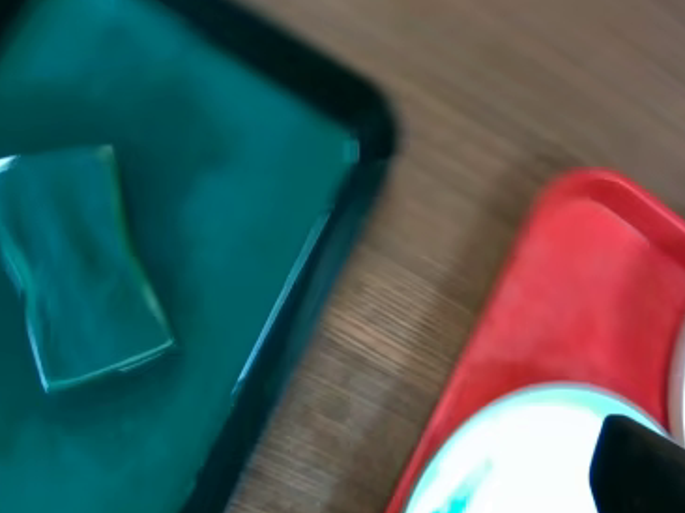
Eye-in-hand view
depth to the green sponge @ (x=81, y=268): 9.5 inches
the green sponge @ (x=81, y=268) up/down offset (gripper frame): 1.8 inches down
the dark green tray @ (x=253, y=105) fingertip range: 8.8 inches
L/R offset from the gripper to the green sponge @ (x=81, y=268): 3.3 inches to the left
